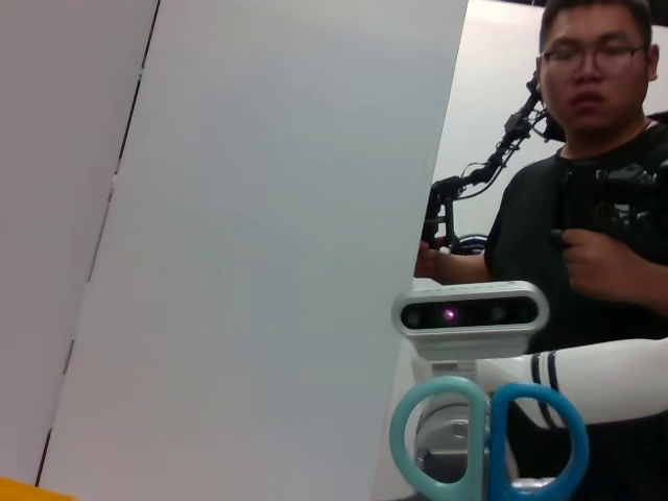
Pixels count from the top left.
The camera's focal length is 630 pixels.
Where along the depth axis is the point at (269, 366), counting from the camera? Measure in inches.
Depth: 31.2in.
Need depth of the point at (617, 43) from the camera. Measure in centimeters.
Roughly 79.8cm from the viewpoint.
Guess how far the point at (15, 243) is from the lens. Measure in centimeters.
The camera is 62.9cm from the point at (15, 243).
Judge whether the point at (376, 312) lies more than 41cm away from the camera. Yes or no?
yes
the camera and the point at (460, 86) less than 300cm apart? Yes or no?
yes
